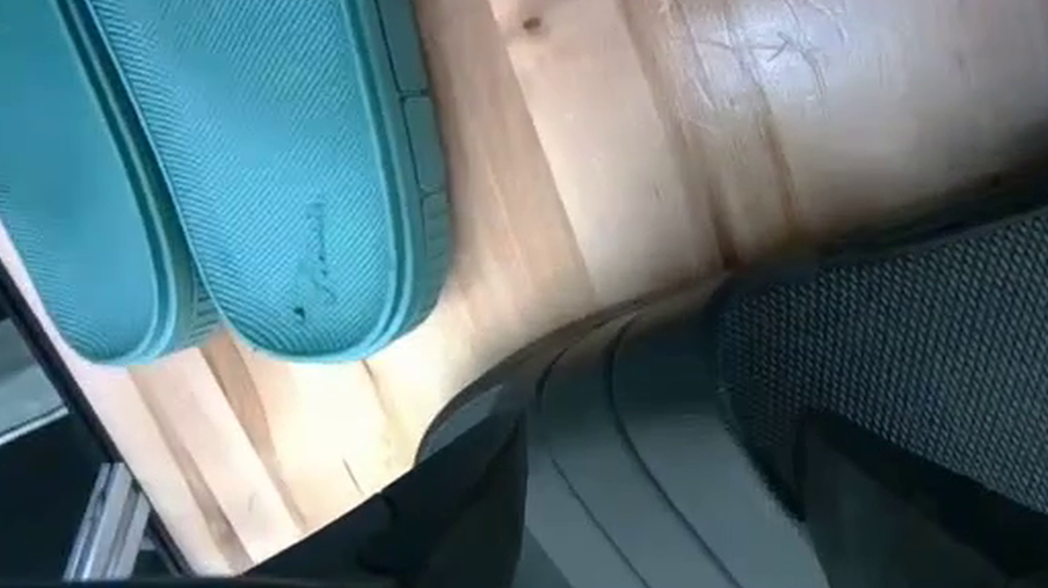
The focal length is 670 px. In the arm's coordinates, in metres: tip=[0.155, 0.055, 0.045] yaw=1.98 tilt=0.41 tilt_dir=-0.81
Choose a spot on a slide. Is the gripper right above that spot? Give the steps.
Slide: pixel (659, 447)
Where the gripper would land: (685, 418)
Offset right in the picture ≈ -0.004 m
Offset up in the picture ≈ -0.008 m
Picture right, in the arm's axes = (cos(yaw), sin(yaw)) = (cos(1.98), sin(1.98)) = (-0.398, 0.917)
Picture up, in the arm's axes = (-sin(yaw), cos(yaw)) = (-0.917, -0.398)
Move = offset right × picture right + offset up × picture up = -0.004 × (-0.398, 0.917) + (-0.008) × (-0.917, -0.398) = (0.009, 0.000) m
Target = tip + move = (0.155, 0.055) + (0.009, 0.000) = (0.164, 0.055) m
Length of the move = √(0.009² + 0.000²) = 0.009 m
Lined up (within 0.02 m)? 0.009 < 0.02, so yes
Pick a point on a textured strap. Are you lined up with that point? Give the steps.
Textured strap: pixel (1028, 345)
Where the gripper would land: (685, 418)
Offset right in the picture ≈ 0.050 m
Offset up in the picture ≈ 0.015 m
Picture right, in the arm's axes = (cos(yaw), sin(yaw)) = (cos(1.98), sin(1.98)) = (-0.398, 0.917)
Picture up, in the arm's axes = (-sin(yaw), cos(yaw)) = (-0.917, -0.398)
Move = offset right × picture right + offset up × picture up = 0.050 × (-0.398, 0.917) + 0.015 × (-0.917, -0.398) = (-0.034, 0.040) m
Target = tip + move = (0.155, 0.055) + (-0.034, 0.040) = (0.121, 0.095) m
Length of the move = √((-0.034)² + 0.040²) = 0.052 m
Lined up (within 0.02 m)? 0.052 ≥ 0.02, so no
